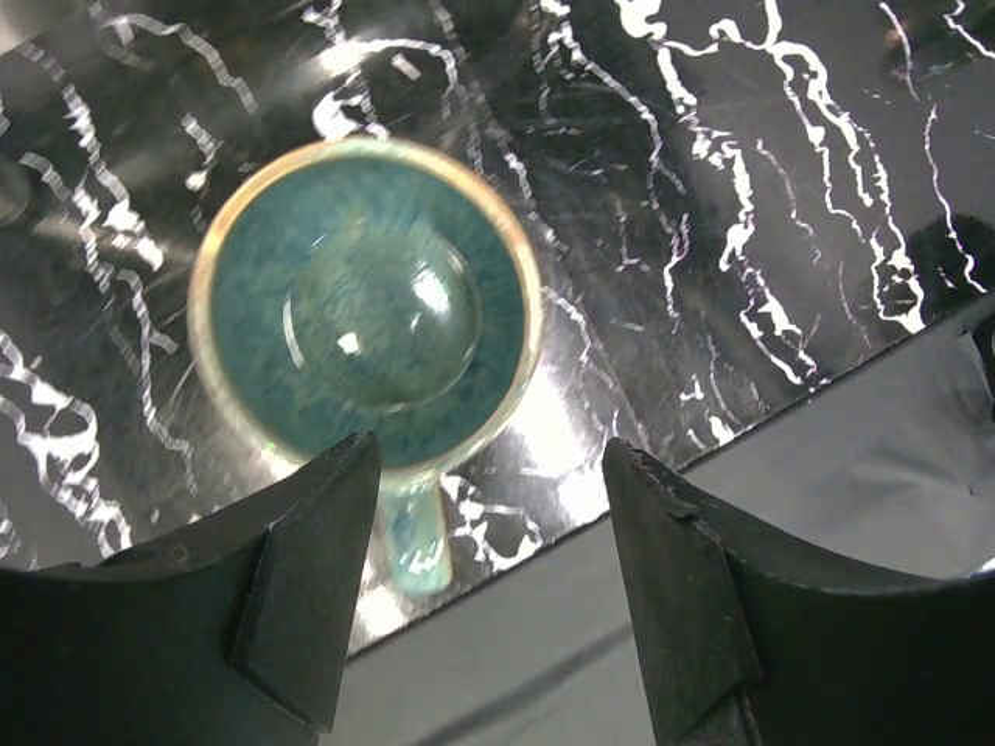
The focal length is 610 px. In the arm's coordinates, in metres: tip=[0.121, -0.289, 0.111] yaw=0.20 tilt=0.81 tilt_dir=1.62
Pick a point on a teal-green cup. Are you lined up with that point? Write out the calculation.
Teal-green cup: at (364, 305)
Going straight down, the gripper lands at: (482, 444)
Offset right in the picture ~ -0.037 m
Offset up in the picture ~ 0.041 m
Picture right, in the arm's axes = (cos(yaw), sin(yaw)) = (cos(0.20), sin(0.20)) = (0.980, 0.199)
Picture up, in the arm's axes = (-sin(yaw), cos(yaw)) = (-0.199, 0.980)
Move = offset right * picture right + offset up * picture up = -0.037 * (0.980, 0.199) + 0.041 * (-0.199, 0.980) = (-0.044, 0.033) m
New position = tip + move = (0.121, -0.289) + (-0.044, 0.033) = (0.077, -0.256) m
Distance to move = sqrt((-0.044)**2 + 0.033**2) = 0.055 m
Lined up (within 0.02 m)? 0.055 >= 0.02, so no
